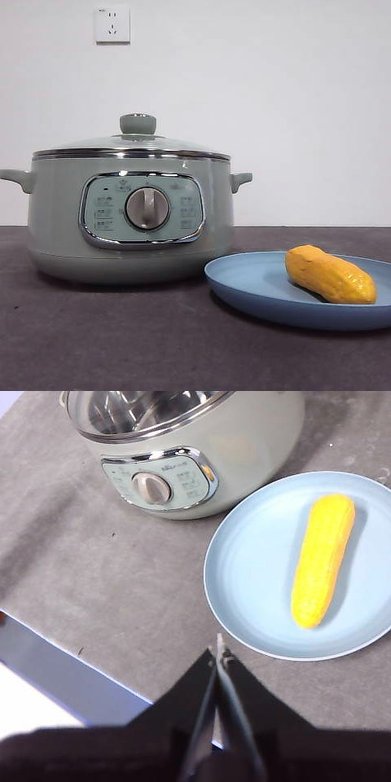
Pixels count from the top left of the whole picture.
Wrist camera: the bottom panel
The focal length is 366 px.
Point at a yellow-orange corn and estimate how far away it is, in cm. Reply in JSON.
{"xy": [323, 558], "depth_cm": 31.6}
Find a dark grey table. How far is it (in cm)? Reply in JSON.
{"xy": [74, 554], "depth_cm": 49.5}
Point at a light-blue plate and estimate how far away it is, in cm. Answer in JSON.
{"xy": [244, 565], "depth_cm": 38.4}
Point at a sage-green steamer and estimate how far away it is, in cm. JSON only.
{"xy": [253, 440], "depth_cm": 35.1}
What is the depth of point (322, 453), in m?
0.422
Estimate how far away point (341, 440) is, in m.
0.421
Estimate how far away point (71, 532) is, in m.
0.519
